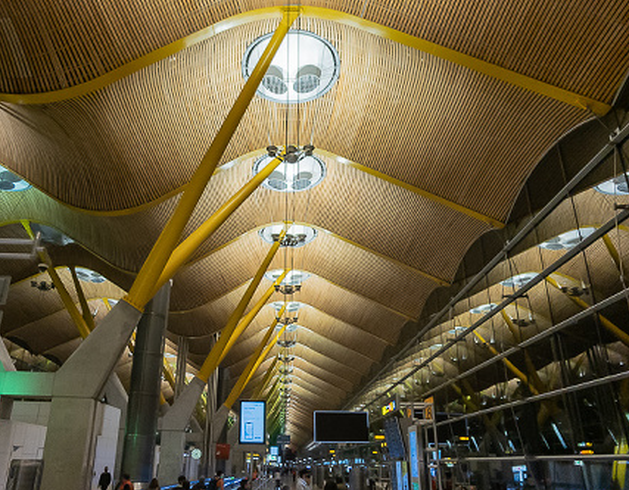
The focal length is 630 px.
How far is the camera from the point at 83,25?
12.1 metres

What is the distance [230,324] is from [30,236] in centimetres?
981

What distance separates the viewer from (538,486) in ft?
48.7

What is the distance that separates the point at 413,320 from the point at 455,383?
6.60 m

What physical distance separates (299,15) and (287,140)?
19.2 ft

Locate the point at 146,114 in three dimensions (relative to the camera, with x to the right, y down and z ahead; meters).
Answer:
(-4.49, -3.50, 16.35)

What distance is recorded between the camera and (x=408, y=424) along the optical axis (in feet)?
40.1

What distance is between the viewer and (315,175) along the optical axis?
2316cm

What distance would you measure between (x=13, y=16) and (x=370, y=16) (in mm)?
7378

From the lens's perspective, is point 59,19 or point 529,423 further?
point 529,423

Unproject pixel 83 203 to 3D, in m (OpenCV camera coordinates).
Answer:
(-7.10, -1.27, 18.94)

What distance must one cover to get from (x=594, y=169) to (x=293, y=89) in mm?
8891

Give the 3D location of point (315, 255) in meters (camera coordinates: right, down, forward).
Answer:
(0.05, 0.46, 30.70)

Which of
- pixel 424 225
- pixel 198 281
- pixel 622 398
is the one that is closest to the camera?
pixel 622 398

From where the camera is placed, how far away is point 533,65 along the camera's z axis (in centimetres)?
1236

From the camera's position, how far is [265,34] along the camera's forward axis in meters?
16.1

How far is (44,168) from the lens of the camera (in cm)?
1872

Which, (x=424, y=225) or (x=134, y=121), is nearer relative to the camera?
(x=134, y=121)

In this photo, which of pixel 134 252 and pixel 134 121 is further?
pixel 134 252

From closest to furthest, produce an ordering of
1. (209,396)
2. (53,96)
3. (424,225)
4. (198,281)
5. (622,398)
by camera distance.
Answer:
(622,398) → (53,96) → (424,225) → (198,281) → (209,396)

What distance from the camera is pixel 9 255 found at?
9631 millimetres

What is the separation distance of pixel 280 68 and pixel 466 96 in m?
5.46

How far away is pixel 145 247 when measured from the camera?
23.9 m
